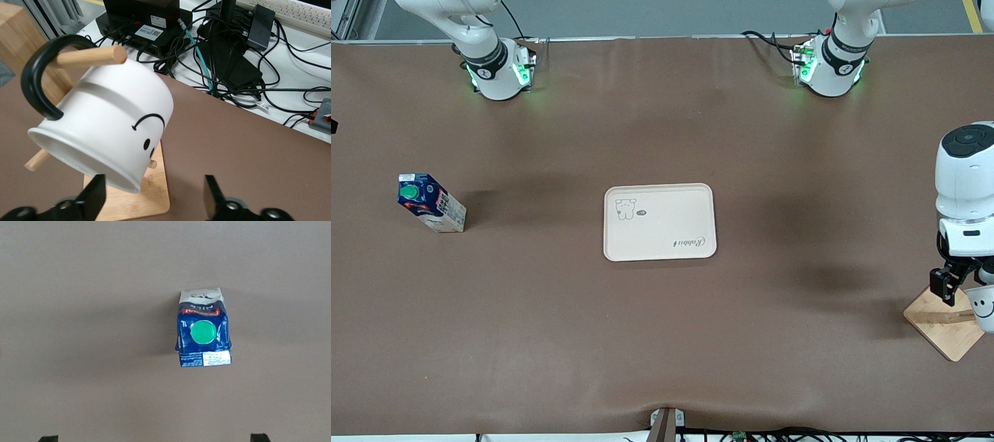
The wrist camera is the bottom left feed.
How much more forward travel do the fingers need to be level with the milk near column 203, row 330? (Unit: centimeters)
28 cm

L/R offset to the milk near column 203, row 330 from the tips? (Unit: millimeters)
right: 52 mm

